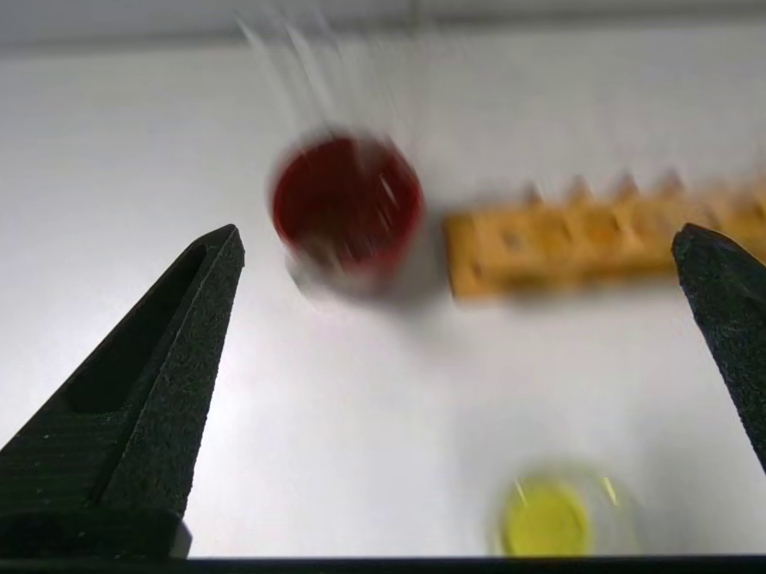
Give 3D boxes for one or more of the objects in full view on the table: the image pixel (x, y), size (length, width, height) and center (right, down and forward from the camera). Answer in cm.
- clear container: [348, 204]; [23.6, 12.3, 9.4]; [-2.1, -11.1, 35.9] cm
- red cup: [349, 209]; [8.1, 8.0, 9.4]; [-2.0, -3.4, 34.1] cm

